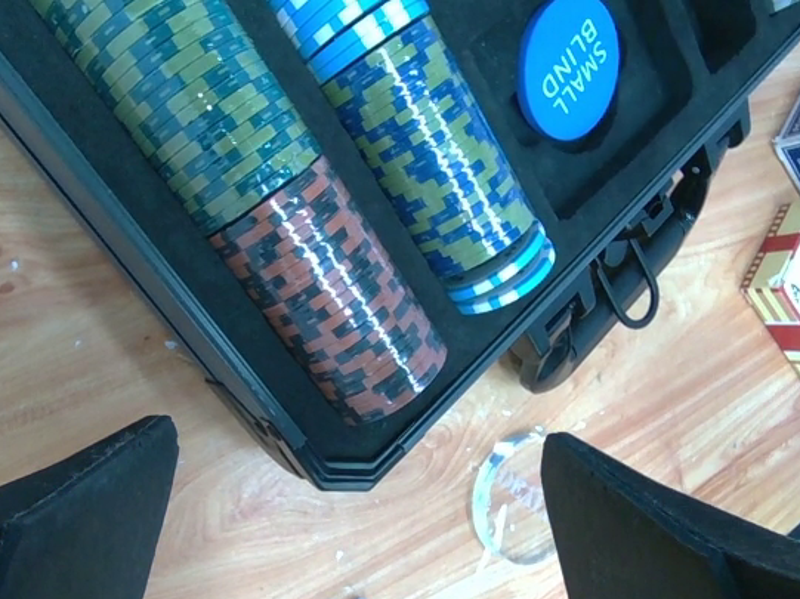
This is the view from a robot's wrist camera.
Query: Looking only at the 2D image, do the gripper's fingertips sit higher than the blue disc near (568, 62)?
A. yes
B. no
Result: B
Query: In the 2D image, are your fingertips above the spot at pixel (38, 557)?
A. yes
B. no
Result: A
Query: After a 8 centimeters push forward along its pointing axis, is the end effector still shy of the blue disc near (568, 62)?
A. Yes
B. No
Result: A
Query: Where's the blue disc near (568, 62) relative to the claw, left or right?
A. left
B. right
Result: B
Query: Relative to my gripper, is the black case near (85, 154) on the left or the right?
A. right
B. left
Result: B
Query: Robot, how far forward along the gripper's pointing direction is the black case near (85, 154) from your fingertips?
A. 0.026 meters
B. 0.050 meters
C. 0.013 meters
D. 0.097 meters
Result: B
